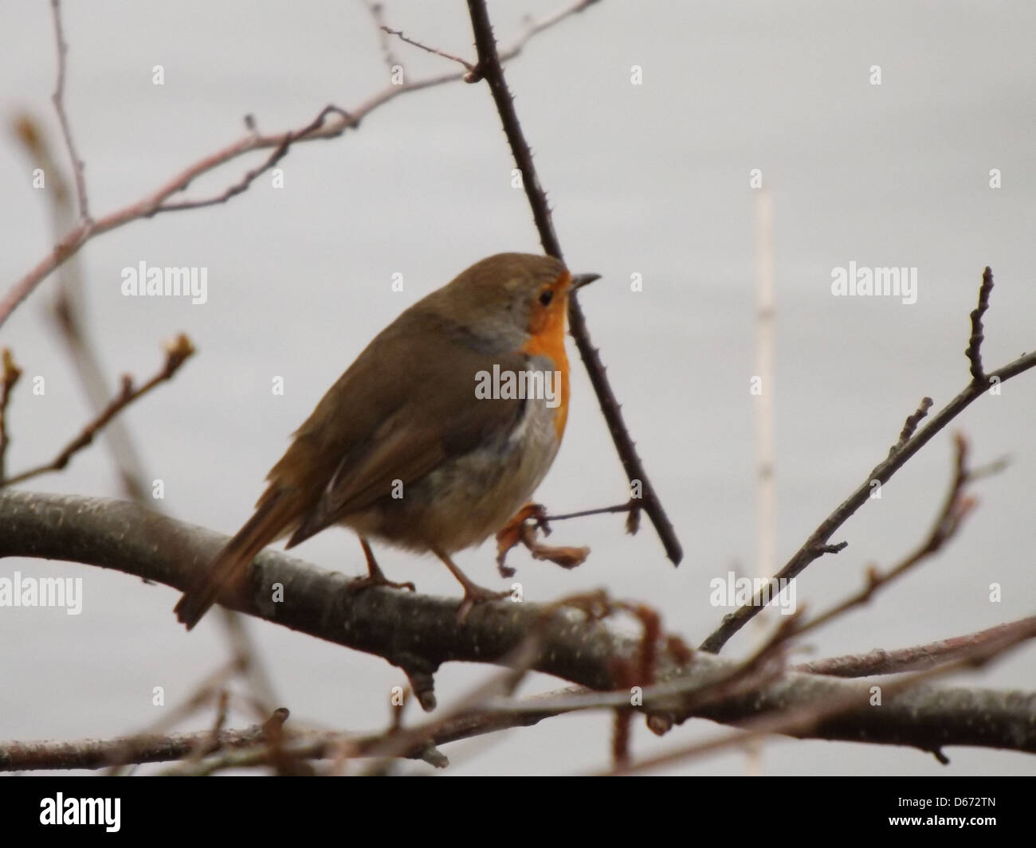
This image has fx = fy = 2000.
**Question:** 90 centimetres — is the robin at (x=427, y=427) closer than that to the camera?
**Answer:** yes

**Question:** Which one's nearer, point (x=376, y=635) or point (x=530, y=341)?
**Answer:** point (x=376, y=635)

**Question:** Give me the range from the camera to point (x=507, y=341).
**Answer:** 52.8 centimetres

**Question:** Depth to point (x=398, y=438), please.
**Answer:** 48.3 centimetres

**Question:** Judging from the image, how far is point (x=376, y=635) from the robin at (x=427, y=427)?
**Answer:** 8.8 centimetres

